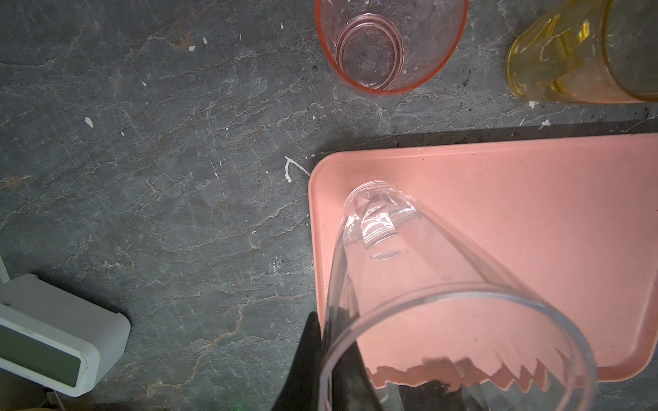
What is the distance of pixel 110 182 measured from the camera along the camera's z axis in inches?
9.69

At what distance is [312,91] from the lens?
0.221 m

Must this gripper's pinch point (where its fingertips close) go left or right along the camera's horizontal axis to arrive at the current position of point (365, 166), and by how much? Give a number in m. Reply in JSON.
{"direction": "right", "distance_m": 0.037}

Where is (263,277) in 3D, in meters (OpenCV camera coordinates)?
(-0.076, 0.089, 0.267)

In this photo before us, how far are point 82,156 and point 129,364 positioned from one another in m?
0.252

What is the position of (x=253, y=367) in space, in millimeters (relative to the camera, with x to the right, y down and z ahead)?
(-96, 207, 296)

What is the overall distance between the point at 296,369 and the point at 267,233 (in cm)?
19.7

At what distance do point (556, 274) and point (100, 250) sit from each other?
1.686 ft

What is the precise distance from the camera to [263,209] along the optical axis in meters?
0.249

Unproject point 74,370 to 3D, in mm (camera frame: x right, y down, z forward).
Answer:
(-267, 173, 243)

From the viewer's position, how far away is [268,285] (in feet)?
0.883

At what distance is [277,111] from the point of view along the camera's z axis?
0.226 m

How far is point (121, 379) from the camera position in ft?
1.004

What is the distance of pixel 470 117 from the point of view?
0.224 m

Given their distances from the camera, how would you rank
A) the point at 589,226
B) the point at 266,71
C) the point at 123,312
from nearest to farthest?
the point at 266,71
the point at 589,226
the point at 123,312

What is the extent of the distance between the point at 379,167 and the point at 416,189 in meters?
0.044

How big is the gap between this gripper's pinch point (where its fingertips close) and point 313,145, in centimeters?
17.0

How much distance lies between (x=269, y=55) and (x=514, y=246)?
0.311m

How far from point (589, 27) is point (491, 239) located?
17.8 centimetres

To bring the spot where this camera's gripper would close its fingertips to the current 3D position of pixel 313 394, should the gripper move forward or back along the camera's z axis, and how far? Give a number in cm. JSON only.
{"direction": "back", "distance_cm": 2.7}

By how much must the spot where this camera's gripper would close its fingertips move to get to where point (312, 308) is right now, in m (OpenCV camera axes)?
(-0.019, 0.075, 0.181)

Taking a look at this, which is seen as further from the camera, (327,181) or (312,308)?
(312,308)

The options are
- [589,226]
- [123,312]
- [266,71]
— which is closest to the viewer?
[266,71]

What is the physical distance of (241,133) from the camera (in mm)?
231

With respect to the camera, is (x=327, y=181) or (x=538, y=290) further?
(x=538, y=290)

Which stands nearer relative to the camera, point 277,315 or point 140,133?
point 140,133

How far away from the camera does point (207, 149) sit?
9.27 inches
